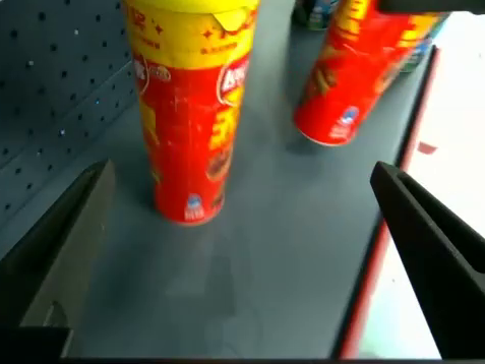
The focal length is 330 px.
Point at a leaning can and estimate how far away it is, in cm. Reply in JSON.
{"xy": [358, 74], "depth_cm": 26.2}
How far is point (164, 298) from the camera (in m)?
0.259
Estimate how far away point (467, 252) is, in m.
0.086
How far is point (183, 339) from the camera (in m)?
0.244
